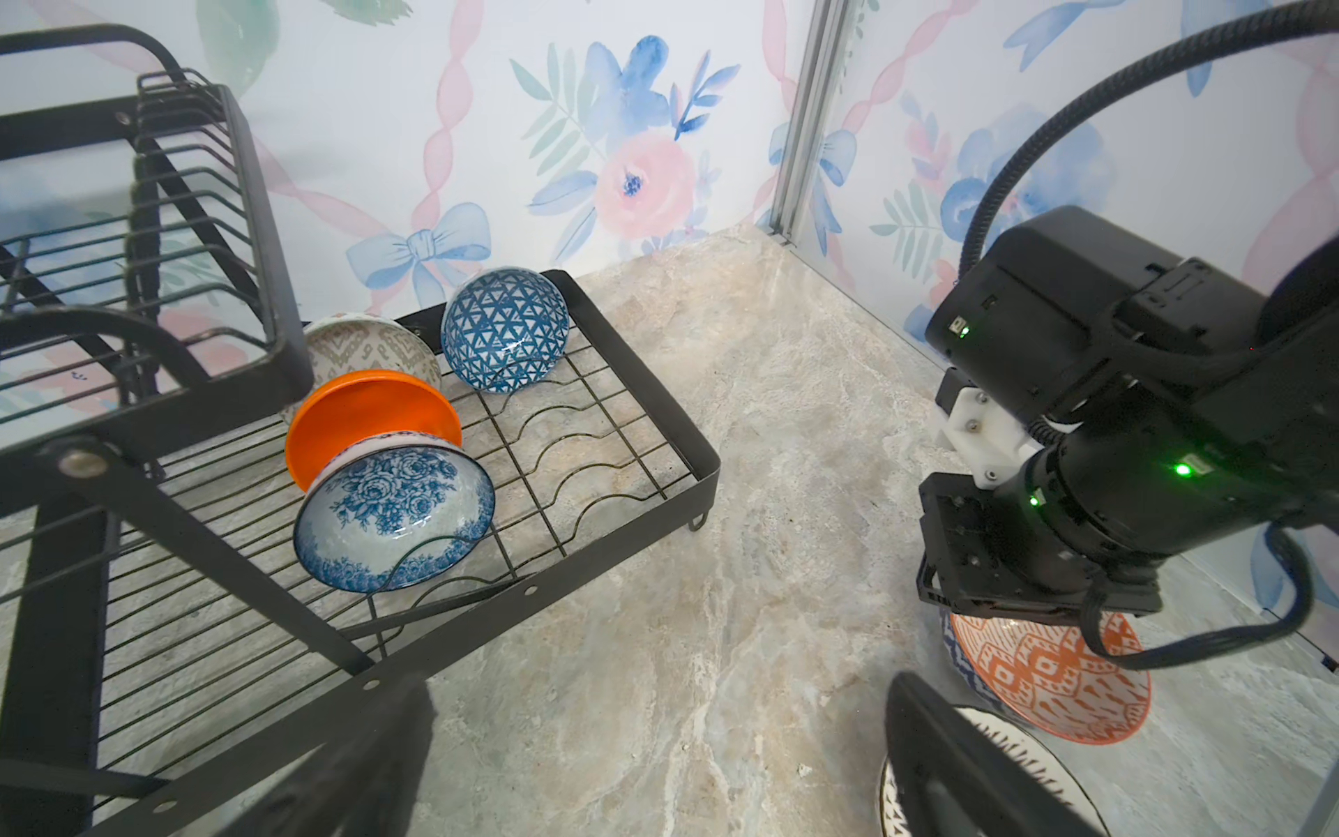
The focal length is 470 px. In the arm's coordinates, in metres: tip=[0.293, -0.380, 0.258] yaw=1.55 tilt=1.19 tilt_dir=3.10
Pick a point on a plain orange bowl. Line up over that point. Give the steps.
Plain orange bowl: pixel (361, 406)
Spot straight below the gripper: (640, 817)
Error right in the image ≈ -0.200 m
Error up in the image ≈ 0.210 m
Image right, in the arm's axes = (cos(yaw), sin(yaw)) = (cos(1.55), sin(1.55)) = (0.021, 1.000)
Image up, in the arm's axes = (-sin(yaw), cos(yaw)) = (-1.000, 0.021)
Move = error right × image right + error up × image up = -0.200 × (0.021, 1.000) + 0.210 × (-1.000, 0.021) = (-0.214, -0.196) m
Target = tip + move = (0.293, -0.380) + (-0.214, -0.196) = (0.079, -0.576) m
Length of the move = √((-0.214)² + (-0.196)²) = 0.290 m
Lined up to begin with (within 0.02 m)? 0.290 ≥ 0.02, so no
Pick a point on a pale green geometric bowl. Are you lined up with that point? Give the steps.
Pale green geometric bowl: pixel (361, 347)
Spot straight below the gripper: (640, 817)
Error right in the image ≈ -0.215 m
Error up in the image ≈ 0.258 m
Image right, in the arm's axes = (cos(yaw), sin(yaw)) = (cos(1.55), sin(1.55)) = (0.021, 1.000)
Image up, in the arm's axes = (-sin(yaw), cos(yaw)) = (-1.000, 0.021)
Move = error right × image right + error up × image up = -0.215 × (0.021, 1.000) + 0.258 × (-1.000, 0.021) = (-0.263, -0.210) m
Target = tip + move = (0.293, -0.380) + (-0.263, -0.210) = (0.030, -0.590) m
Length of the move = √((-0.263)² + (-0.210)²) = 0.337 m
Lined up (within 0.02 m)? 0.337 ≥ 0.02, so no
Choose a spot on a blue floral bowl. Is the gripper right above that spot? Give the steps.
Blue floral bowl: pixel (395, 514)
Spot straight below the gripper: (640, 817)
Error right in the image ≈ -0.187 m
Error up in the image ≈ 0.168 m
Image right, in the arm's axes = (cos(yaw), sin(yaw)) = (cos(1.55), sin(1.55)) = (0.021, 1.000)
Image up, in the arm's axes = (-sin(yaw), cos(yaw)) = (-1.000, 0.021)
Move = error right × image right + error up × image up = -0.187 × (0.021, 1.000) + 0.168 × (-1.000, 0.021) = (-0.172, -0.183) m
Target = tip + move = (0.293, -0.380) + (-0.172, -0.183) = (0.121, -0.563) m
Length of the move = √((-0.172)² + (-0.183)²) = 0.251 m
Lined up (within 0.02 m)? 0.251 ≥ 0.02, so no
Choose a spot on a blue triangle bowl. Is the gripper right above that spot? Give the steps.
Blue triangle bowl: pixel (505, 329)
Spot straight below the gripper: (640, 817)
Error right in the image ≈ -0.129 m
Error up in the image ≈ 0.324 m
Image right, in the arm's axes = (cos(yaw), sin(yaw)) = (cos(1.55), sin(1.55)) = (0.021, 1.000)
Image up, in the arm's axes = (-sin(yaw), cos(yaw)) = (-1.000, 0.021)
Move = error right × image right + error up × image up = -0.129 × (0.021, 1.000) + 0.324 × (-1.000, 0.021) = (-0.327, -0.122) m
Target = tip + move = (0.293, -0.380) + (-0.327, -0.122) = (-0.034, -0.502) m
Length of the move = √((-0.327)² + (-0.122)²) = 0.349 m
Lined up (within 0.02 m)? 0.349 ≥ 0.02, so no
